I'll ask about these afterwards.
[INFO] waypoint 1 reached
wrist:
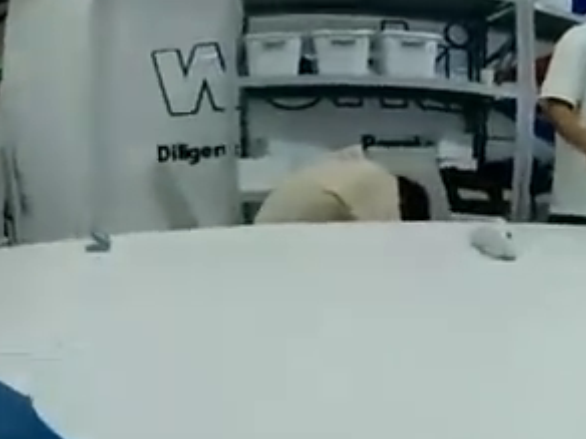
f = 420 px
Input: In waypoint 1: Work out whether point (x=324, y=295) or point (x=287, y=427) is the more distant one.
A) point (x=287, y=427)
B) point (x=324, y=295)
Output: B
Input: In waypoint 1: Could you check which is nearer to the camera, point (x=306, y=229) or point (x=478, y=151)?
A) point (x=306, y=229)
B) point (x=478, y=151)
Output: A
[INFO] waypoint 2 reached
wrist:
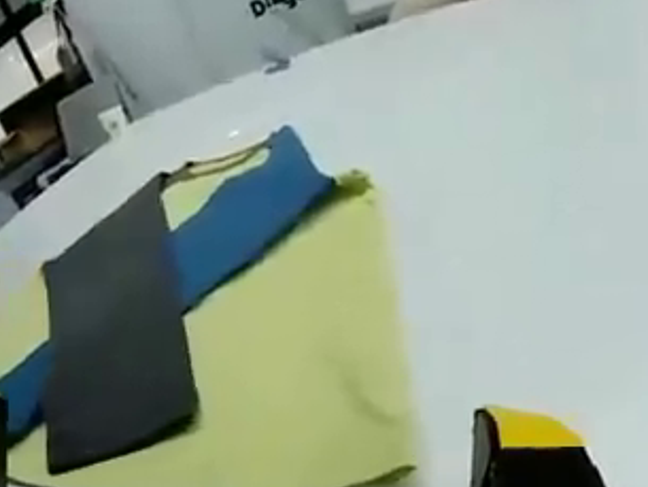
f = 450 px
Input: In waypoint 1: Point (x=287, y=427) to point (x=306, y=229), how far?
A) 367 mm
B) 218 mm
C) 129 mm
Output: A
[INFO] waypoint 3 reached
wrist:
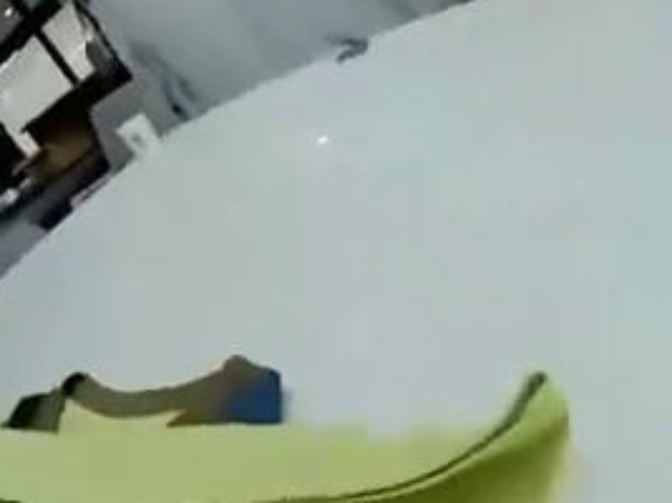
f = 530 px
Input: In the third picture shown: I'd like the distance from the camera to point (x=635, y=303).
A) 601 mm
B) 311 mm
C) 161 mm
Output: C
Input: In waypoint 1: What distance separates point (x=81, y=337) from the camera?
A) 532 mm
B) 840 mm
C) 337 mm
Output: C
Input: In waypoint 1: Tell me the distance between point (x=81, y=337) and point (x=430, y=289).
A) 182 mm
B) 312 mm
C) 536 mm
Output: B
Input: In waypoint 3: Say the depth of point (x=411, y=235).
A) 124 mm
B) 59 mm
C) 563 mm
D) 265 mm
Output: D
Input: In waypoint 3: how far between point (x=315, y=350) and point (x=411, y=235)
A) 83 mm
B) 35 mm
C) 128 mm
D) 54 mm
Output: A
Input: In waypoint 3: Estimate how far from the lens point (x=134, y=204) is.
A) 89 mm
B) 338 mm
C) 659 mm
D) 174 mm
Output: C
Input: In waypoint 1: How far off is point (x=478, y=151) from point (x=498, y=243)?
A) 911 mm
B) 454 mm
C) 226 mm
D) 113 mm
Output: A
